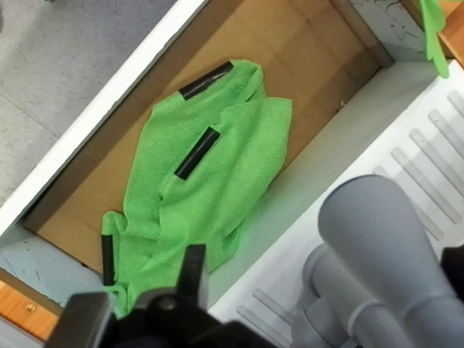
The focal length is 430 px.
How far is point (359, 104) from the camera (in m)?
0.372
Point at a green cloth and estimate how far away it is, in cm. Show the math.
Location: (183, 212)
Edge pixels: (134, 160), (244, 220)
Apparent size = √((244 − 134)² + (220 − 160)²) = 125 px
Real size ≈ 10.6 cm
Depth = focal length × real size ÷ apparent size = 430 × 10.6 ÷ 125 = 36.5 cm
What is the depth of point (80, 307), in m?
0.106
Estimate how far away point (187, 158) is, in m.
0.353
